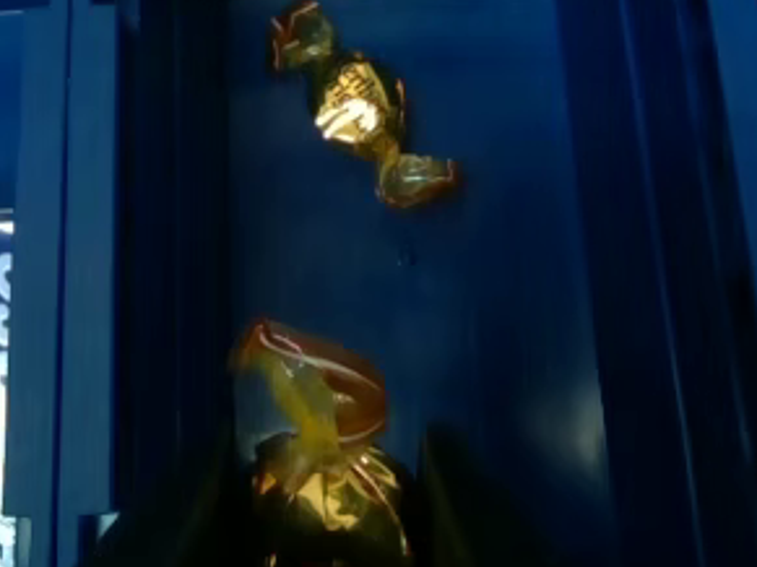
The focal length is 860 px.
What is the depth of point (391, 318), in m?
0.189
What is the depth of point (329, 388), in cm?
8.3
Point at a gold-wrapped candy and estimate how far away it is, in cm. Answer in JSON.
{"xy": [357, 97], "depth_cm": 18.8}
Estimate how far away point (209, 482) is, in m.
0.072
